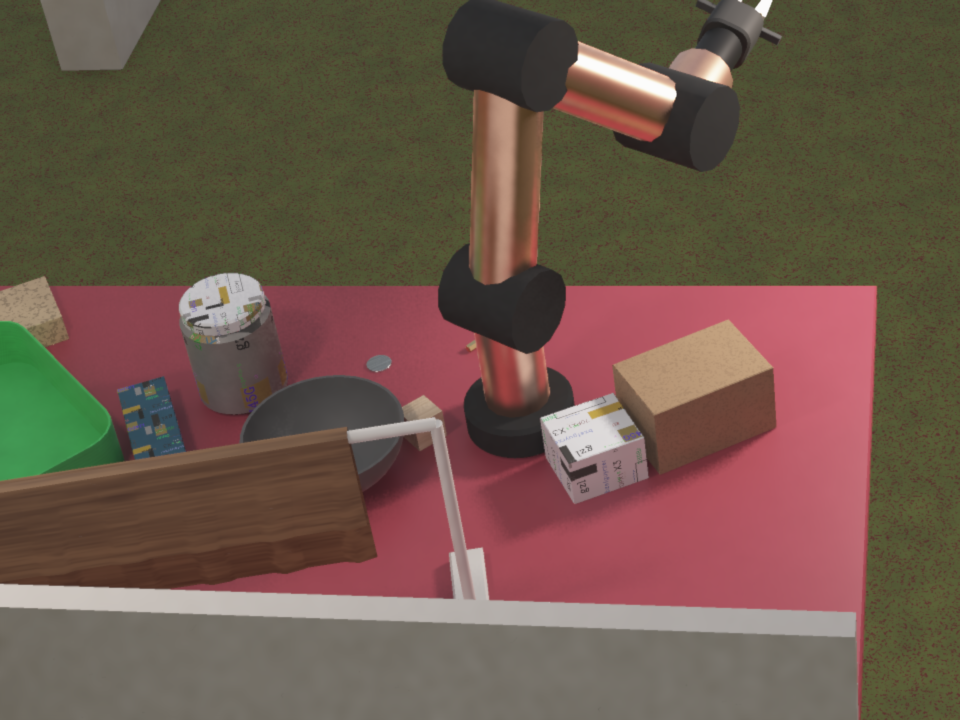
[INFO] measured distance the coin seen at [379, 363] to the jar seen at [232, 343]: 0.5 ft.
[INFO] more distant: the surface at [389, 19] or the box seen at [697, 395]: The surface at [389, 19].
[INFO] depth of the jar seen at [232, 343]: 6.4 ft.
